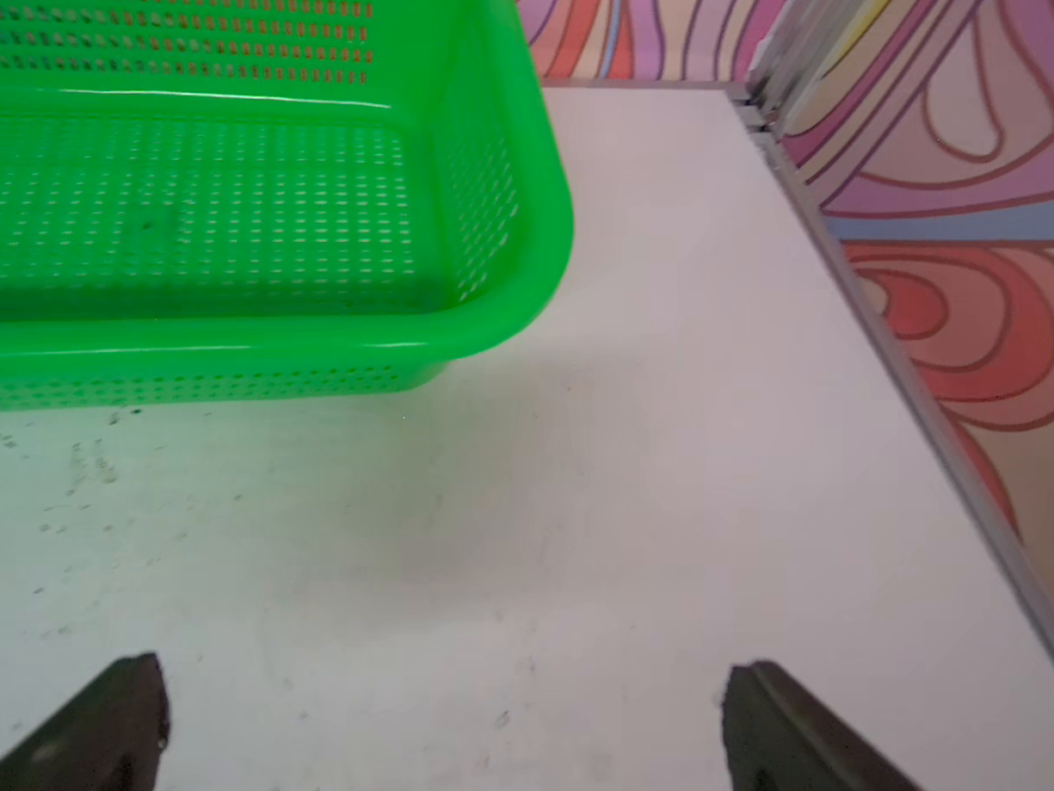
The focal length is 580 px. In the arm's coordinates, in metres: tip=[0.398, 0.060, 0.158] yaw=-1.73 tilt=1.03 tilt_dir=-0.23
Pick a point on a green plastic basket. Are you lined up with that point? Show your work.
Green plastic basket: pixel (85, 141)
Going straight down, the gripper lands at: (417, 729)
Gap right in the picture ≈ -0.210 m
Gap up in the picture ≈ 0.277 m
Picture right, in the arm's axes = (cos(yaw), sin(yaw)) = (cos(-1.73), sin(-1.73)) = (-0.159, -0.987)
Picture up, in the arm's axes = (-sin(yaw), cos(yaw)) = (0.987, -0.159)
Move = gap right * picture right + gap up * picture up = -0.210 * (-0.159, -0.987) + 0.277 * (0.987, -0.159) = (0.307, 0.163) m
New position = tip + move = (0.398, 0.060) + (0.307, 0.163) = (0.705, 0.223) m
Distance to move = sqrt(0.307^2 + 0.163^2) = 0.348 m
Lined up (within 0.02 m)? 0.348 >= 0.02, so no
